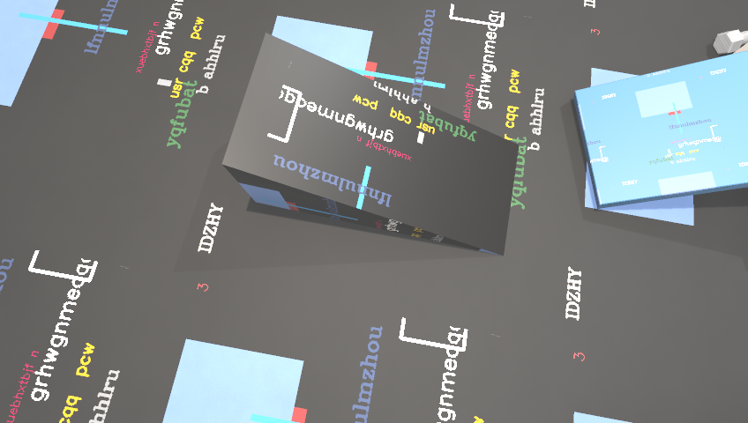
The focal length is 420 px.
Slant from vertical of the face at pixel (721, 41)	0°
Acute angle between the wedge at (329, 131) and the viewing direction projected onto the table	82°
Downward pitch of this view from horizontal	75°
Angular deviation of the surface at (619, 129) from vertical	68°
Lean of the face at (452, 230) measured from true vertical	67°
